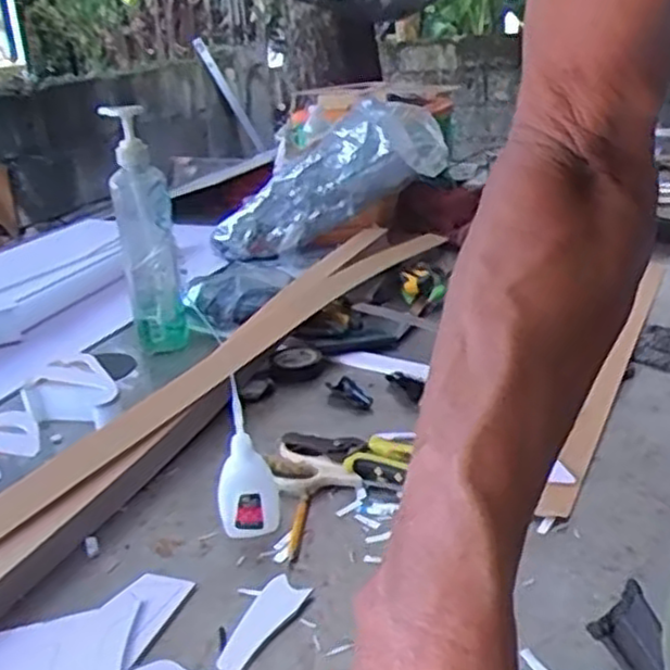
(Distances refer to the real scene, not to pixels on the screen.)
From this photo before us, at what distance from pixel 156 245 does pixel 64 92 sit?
1919 mm

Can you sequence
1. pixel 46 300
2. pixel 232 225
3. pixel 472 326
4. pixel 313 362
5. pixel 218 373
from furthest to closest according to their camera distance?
pixel 232 225 > pixel 46 300 > pixel 313 362 > pixel 218 373 > pixel 472 326

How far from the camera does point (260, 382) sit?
822 millimetres

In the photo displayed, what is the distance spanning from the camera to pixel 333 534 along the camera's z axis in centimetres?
58.7

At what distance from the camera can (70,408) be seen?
79.4 cm

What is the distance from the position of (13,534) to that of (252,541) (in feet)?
0.56

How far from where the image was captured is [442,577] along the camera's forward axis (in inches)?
9.28

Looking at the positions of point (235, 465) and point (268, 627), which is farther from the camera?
point (235, 465)

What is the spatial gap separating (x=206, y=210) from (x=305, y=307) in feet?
1.94

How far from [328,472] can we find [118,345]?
45.4 centimetres

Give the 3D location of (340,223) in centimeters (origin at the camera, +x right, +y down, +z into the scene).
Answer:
(0.9, -18.9, 130.5)

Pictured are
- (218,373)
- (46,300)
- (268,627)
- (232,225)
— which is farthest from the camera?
(232,225)

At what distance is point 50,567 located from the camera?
0.56 m

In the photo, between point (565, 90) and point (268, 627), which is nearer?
point (565, 90)

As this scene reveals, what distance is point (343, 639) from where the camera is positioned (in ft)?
1.58

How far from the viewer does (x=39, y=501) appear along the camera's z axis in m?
0.59

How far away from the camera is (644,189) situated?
13.42 inches

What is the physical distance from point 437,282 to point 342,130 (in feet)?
1.03

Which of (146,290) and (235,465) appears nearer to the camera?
(235,465)

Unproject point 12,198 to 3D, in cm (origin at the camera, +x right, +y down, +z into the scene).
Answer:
(-96.6, -41.0, 234.1)

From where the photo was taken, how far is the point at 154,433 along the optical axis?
68.2cm

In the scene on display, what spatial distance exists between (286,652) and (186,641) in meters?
0.07

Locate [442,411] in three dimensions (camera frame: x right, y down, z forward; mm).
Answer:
(39, 28, 282)
